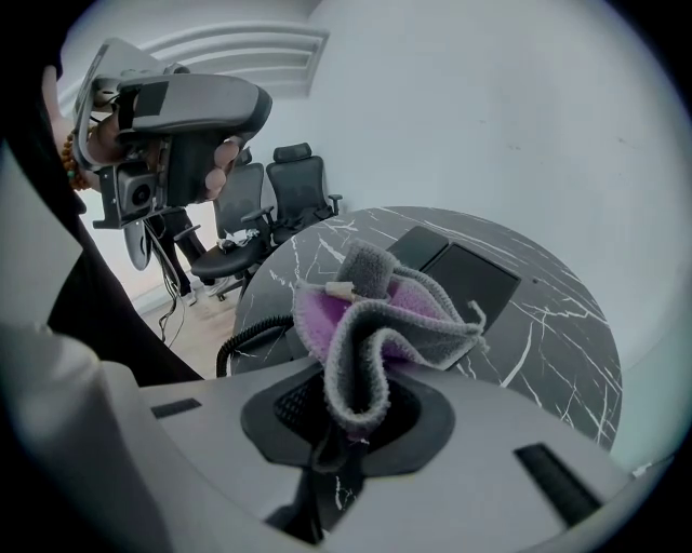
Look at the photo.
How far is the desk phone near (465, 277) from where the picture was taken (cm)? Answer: 12.1 cm.
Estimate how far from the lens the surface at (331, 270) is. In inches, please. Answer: 11.4 in.
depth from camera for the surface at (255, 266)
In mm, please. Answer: 1224 mm.
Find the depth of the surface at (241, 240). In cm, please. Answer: 106.0 cm.
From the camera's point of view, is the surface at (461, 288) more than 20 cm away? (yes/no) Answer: No.
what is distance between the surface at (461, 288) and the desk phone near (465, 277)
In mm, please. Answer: 12 mm.
